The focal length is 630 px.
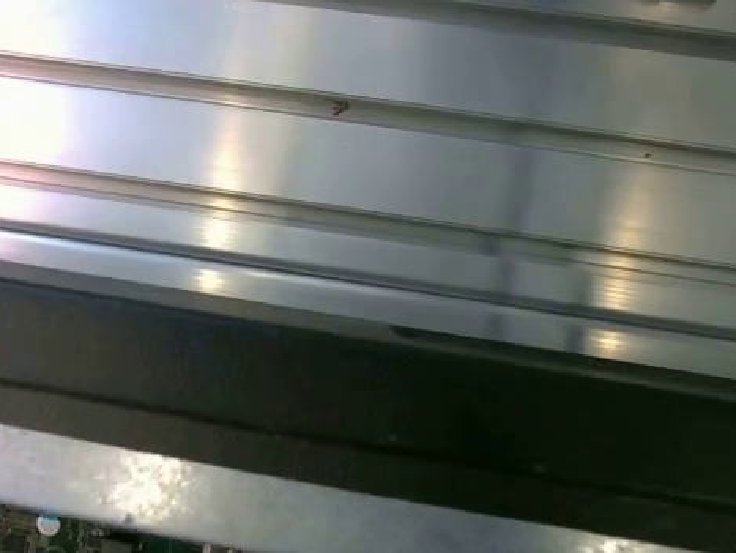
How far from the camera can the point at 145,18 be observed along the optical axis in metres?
0.229

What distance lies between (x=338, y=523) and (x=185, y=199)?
196 millimetres

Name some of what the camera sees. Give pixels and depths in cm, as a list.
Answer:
- slatted table (341, 112): 23.1 cm

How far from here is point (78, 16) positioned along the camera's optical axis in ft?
0.751

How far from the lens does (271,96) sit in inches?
9.05

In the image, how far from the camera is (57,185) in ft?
0.744

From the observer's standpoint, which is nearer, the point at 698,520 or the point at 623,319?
the point at 698,520

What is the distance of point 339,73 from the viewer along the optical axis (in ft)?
0.750

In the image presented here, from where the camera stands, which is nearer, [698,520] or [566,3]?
[698,520]

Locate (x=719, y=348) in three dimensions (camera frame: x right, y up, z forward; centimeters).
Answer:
(12.2, -2.5, 22.1)

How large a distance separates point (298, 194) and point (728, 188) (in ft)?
0.498

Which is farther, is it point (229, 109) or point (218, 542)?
point (229, 109)

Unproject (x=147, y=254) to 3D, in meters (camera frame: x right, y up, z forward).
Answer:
(-0.081, 0.008, 0.226)

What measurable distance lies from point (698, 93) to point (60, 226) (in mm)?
233

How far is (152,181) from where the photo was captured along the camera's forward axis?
0.745ft

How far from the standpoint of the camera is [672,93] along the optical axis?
0.226 m

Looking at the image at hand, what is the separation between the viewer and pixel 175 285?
0.735 ft

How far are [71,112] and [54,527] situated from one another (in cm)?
14.6
